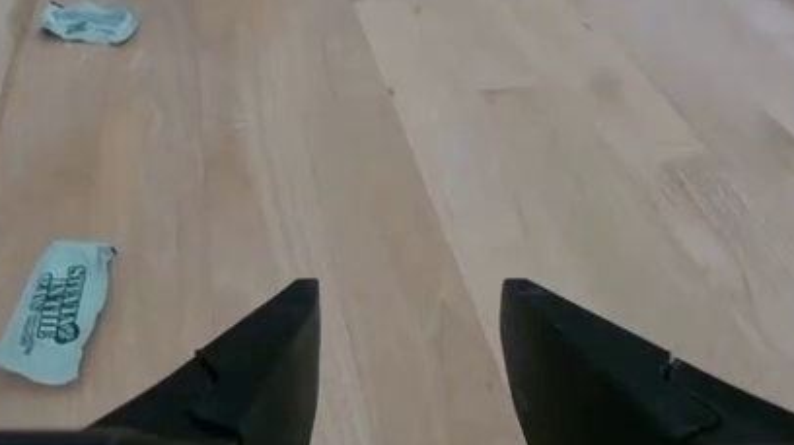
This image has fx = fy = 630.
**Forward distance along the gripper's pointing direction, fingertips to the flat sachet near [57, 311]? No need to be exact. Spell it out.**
ninety-seven millimetres

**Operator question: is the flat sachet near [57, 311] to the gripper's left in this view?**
yes

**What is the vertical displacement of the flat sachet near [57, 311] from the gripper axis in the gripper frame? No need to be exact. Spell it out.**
fifty-nine millimetres down

